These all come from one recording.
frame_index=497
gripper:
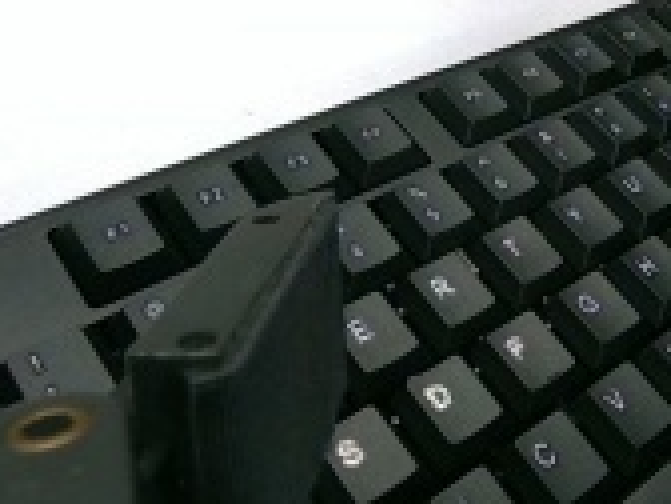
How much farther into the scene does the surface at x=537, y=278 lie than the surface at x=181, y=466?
99 mm
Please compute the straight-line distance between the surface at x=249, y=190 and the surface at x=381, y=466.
67 mm
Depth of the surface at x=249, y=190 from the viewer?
186 mm
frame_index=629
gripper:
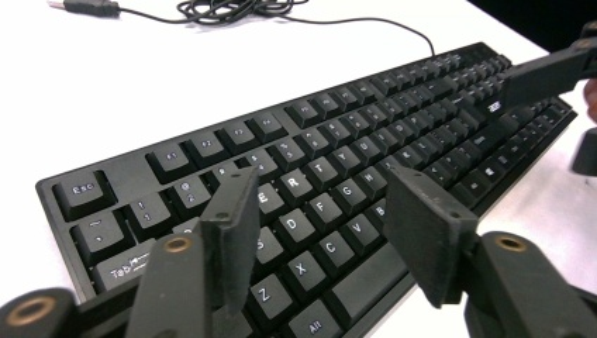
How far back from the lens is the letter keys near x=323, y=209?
153 mm
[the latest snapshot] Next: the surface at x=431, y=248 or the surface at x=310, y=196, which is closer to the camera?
the surface at x=431, y=248
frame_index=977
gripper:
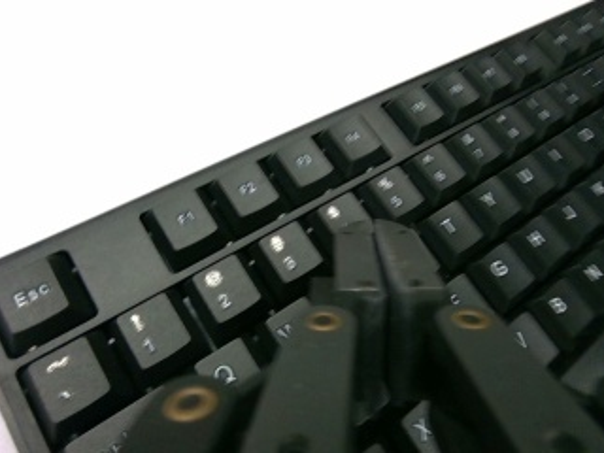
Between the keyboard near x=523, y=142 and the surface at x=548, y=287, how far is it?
53 mm
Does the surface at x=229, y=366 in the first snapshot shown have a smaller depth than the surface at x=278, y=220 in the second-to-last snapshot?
yep
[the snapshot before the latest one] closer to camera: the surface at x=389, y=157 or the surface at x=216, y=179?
the surface at x=216, y=179
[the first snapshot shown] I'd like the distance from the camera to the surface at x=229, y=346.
74 mm
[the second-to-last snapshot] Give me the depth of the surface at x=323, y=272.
135 mm
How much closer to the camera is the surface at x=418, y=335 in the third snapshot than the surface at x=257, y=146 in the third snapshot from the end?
117 mm
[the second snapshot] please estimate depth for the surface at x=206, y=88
214 mm
